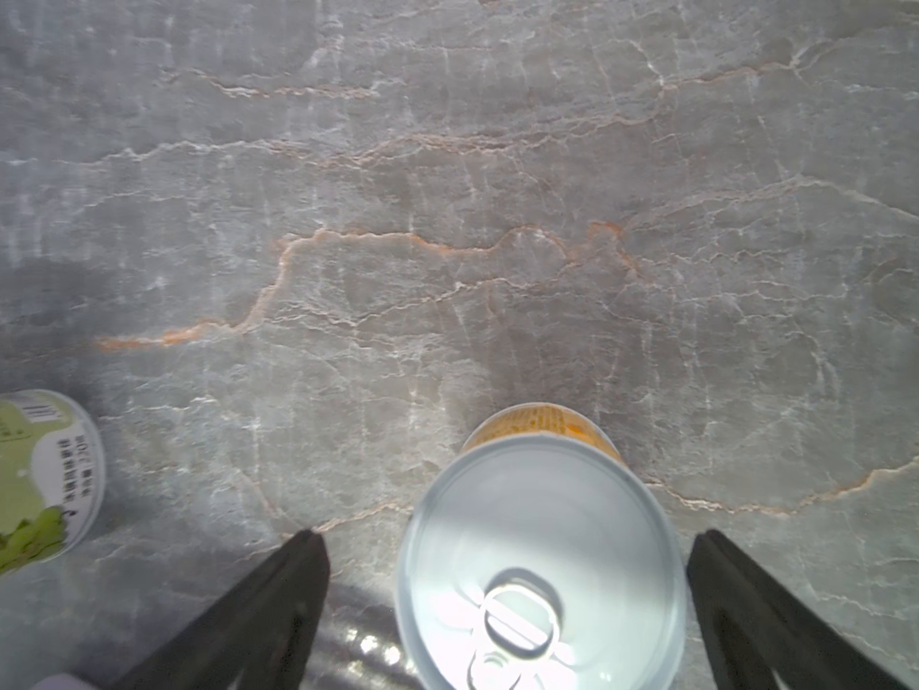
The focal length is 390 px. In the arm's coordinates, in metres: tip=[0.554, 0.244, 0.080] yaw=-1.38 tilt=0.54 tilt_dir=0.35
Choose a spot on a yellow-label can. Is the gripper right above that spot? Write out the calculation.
Yellow-label can: at (540, 561)
Going straight down, the gripper lands at: (508, 546)
Error right in the picture ≈ 0.009 m
Error up in the picture ≈ -0.003 m
Picture right, in the arm's axes = (cos(yaw), sin(yaw)) = (cos(-1.38), sin(-1.38)) = (0.190, -0.982)
Picture up, in the arm's axes = (-sin(yaw), cos(yaw)) = (0.982, 0.190)
Move = error right × picture right + error up × picture up = 0.009 × (0.190, -0.982) + (-0.003) × (0.982, 0.190) = (-0.001, -0.009) m
Goal = tip + move = (0.554, 0.244) + (-0.001, -0.009) = (0.553, 0.235) m
Distance to move = √((-0.001)² + (-0.009)²) = 0.009 m
Lined up (within 0.02 m)? 0.009 < 0.02, so yes
